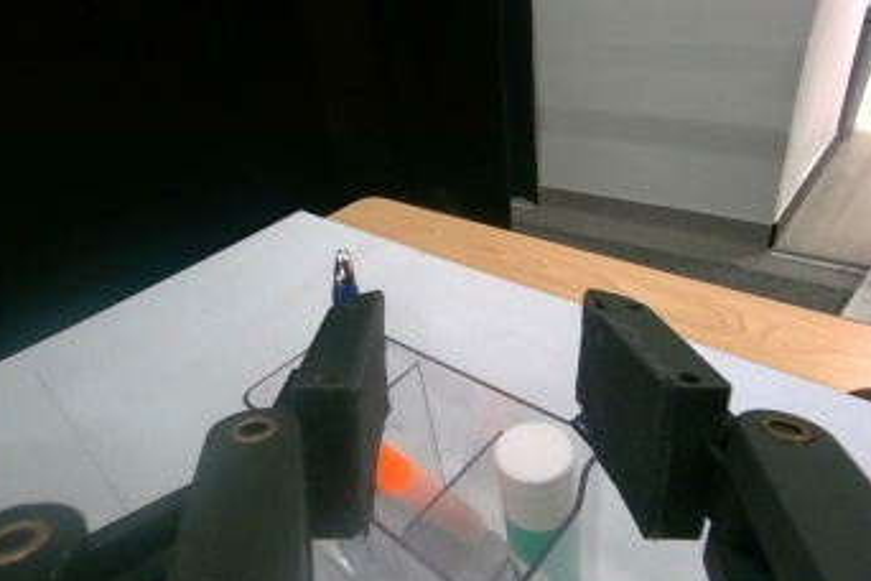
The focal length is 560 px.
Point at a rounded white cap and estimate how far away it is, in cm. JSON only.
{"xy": [536, 449], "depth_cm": 17.8}
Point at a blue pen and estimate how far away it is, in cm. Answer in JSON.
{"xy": [342, 273], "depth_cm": 23.5}
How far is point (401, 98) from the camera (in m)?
1.43
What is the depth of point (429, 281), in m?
0.47
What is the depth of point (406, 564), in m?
0.17
